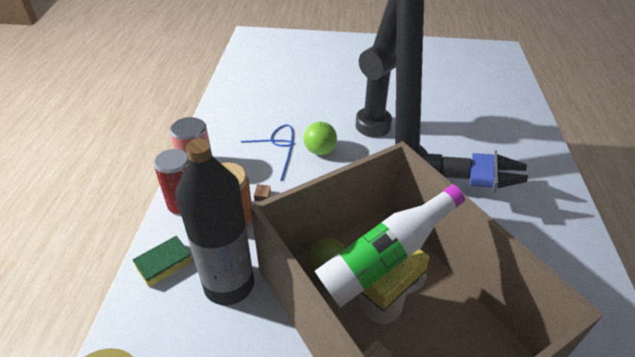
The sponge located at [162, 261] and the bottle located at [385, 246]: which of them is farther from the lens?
the sponge
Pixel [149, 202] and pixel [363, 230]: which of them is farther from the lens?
pixel [149, 202]
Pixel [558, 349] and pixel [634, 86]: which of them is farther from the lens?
pixel [634, 86]
